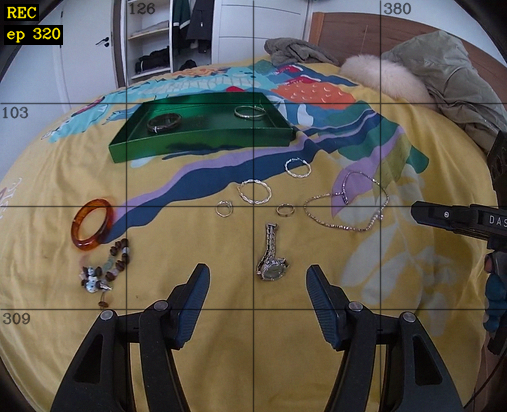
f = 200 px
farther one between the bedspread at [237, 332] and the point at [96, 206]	The point at [96, 206]
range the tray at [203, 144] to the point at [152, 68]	1615 mm
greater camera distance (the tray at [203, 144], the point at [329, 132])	The point at [329, 132]
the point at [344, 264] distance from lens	181 mm
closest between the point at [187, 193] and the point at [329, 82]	The point at [187, 193]
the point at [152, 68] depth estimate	1108 mm
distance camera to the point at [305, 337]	136 mm
